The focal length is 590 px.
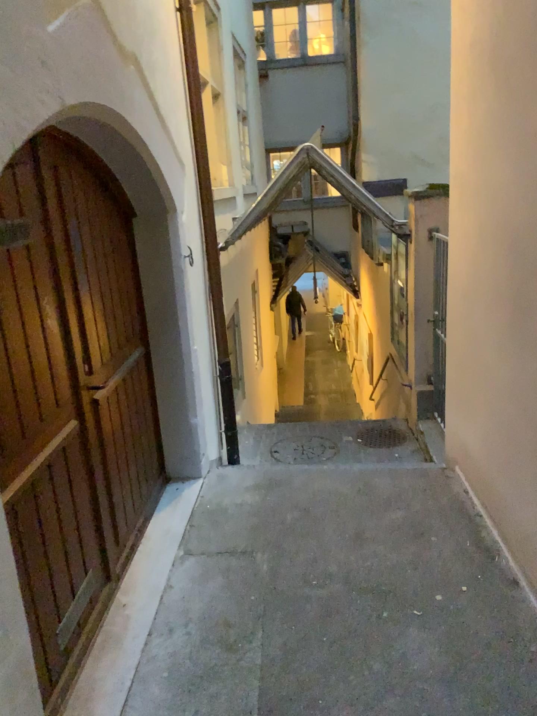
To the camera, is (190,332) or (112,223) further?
(190,332)

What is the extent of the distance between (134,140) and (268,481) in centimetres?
234

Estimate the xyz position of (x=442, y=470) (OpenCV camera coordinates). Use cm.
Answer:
(119, 81, 403)

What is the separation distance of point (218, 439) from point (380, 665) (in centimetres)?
217

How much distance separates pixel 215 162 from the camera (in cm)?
475

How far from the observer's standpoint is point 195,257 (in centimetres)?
421

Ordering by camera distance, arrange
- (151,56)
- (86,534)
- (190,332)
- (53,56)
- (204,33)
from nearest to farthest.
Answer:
(53,56), (86,534), (151,56), (190,332), (204,33)

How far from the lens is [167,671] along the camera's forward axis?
7.75 feet

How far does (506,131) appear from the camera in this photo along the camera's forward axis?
8.72 ft

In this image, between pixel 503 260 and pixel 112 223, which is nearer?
pixel 503 260

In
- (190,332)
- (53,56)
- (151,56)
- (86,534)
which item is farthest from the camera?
(190,332)

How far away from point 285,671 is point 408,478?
1860mm

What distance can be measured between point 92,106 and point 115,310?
1.22 m

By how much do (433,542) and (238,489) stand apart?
4.36ft

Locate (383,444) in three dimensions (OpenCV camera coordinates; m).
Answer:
(0.89, 0.73, 4.57)

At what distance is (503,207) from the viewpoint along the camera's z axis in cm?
275

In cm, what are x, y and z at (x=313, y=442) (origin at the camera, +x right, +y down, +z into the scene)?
(37, 73, 472)

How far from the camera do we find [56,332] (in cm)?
233

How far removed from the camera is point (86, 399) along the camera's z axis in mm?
2625

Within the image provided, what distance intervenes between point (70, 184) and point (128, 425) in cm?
133

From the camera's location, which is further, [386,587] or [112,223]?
[112,223]

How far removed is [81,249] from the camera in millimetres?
2686

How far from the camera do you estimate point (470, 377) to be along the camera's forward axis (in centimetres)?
344
